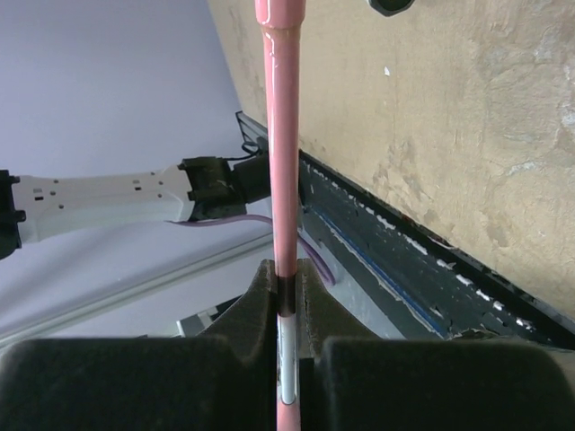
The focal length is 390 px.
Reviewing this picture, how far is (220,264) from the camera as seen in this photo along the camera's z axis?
914 millimetres

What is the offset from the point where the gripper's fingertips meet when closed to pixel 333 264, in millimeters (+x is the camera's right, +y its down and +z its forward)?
(58, 44, 341)

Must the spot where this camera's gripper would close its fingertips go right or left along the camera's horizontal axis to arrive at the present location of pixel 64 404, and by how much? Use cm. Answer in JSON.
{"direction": "left", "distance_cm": 1.8}

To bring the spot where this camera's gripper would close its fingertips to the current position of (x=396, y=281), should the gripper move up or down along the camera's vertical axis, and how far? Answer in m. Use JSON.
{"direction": "down", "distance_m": 0.037}

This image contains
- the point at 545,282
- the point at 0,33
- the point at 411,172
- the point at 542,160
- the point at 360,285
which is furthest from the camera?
the point at 0,33

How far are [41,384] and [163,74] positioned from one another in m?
0.80

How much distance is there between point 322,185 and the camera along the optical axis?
42.3 cm

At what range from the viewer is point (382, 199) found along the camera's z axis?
0.964 ft

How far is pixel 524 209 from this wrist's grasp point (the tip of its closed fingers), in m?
0.10

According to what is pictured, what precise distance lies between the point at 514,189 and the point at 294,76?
126 mm

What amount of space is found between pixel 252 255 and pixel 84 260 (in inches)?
14.35

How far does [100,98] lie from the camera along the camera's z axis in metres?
0.73

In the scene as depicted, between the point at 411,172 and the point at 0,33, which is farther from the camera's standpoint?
the point at 0,33

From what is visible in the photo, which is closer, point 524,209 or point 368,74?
point 524,209

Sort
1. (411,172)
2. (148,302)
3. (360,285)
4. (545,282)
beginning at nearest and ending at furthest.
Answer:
(545,282) < (411,172) < (360,285) < (148,302)

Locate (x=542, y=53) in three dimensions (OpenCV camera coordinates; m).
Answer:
(0.084, -0.054, 0.127)

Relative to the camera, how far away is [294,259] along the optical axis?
0.373ft

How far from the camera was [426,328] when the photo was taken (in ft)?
0.92

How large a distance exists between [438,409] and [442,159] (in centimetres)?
19.2

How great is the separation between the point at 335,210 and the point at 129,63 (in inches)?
21.28

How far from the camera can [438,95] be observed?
18.6cm

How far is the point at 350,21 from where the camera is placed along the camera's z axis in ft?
0.78

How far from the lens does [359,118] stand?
0.915ft

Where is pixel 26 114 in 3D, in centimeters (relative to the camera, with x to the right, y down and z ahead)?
(-47.3, -18.3, 70.8)

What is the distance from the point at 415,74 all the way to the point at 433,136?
0.107 feet

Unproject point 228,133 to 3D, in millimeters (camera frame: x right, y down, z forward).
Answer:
(-125, -174, 832)

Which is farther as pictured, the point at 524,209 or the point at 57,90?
the point at 57,90
